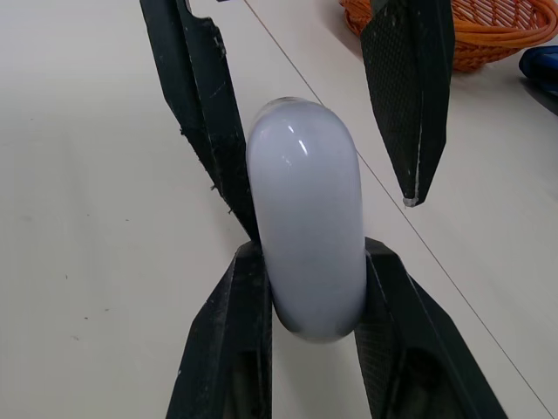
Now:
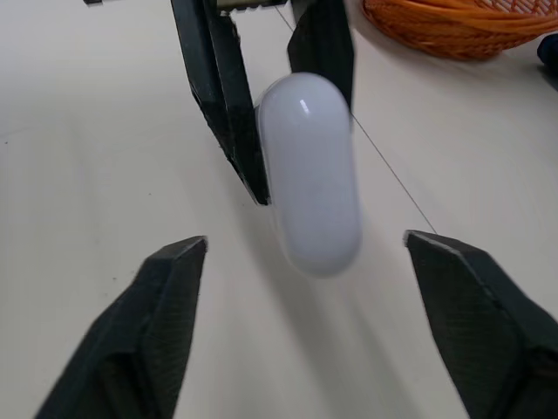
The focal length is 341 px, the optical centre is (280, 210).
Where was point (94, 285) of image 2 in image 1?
[62, 325]
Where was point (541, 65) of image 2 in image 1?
[524, 77]
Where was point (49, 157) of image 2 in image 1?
[13, 179]
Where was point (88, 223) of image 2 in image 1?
[57, 252]
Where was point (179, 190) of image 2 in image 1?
[159, 214]
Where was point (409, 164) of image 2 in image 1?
hidden
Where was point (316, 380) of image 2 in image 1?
out of view
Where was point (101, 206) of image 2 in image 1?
[72, 233]
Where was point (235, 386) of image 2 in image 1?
out of view
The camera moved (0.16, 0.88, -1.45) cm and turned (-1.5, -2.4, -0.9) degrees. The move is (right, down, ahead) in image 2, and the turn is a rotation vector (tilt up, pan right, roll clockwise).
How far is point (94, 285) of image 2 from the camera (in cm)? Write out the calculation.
Match in image 1: (62, 325)
Lens distortion: small
Without the rotation = (62, 325) rotated by (1.5, 2.4, 0.9) degrees = (82, 309)
Parallax in y = 309 - 285 = 24 px
Pixels from centre = 309 - 210 = 99 px
Depth = (focal length * move down - pixels from centre * move ahead) / parallax = (341 * 0.88 - 99 * (-1.45)) / 24 = (300.08 - (-143.55)) / 24 = 443.63 / 24 = 18.5 cm
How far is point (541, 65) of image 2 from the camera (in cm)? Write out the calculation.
Match in image 1: (524, 77)
Lens distortion: small
Without the rotation = (524, 77) rotated by (1.5, 2.4, 0.9) degrees = (551, 66)
Parallax in x = 551 - 541 = 10 px
Pixels from centre = 551 - 280 = 271 px
Depth = (focal length * move right - pixels from centre * move ahead) / parallax = (341 * 0.16 - 271 * (-1.45)) / 10 = (54.56 - (-392.95)) / 10 = 447.51 / 10 = 44.8 cm
